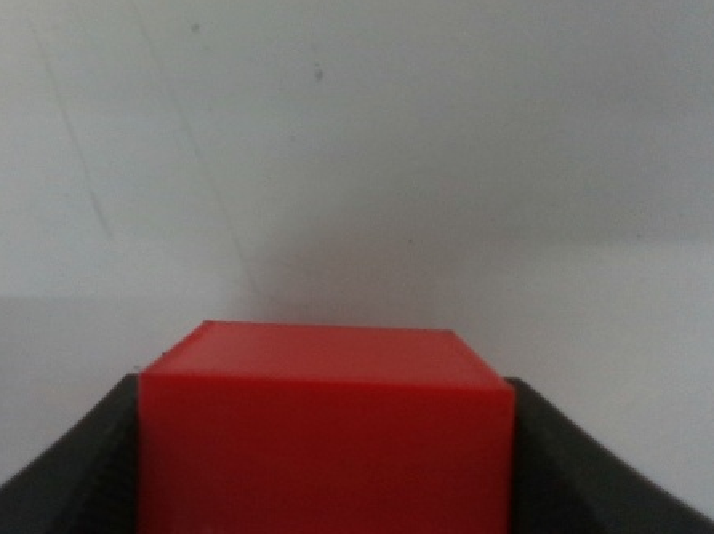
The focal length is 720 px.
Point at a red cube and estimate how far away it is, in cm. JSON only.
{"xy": [325, 429], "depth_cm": 10.5}
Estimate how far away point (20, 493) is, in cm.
8.1
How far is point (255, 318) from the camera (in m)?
0.16
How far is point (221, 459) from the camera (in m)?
0.10
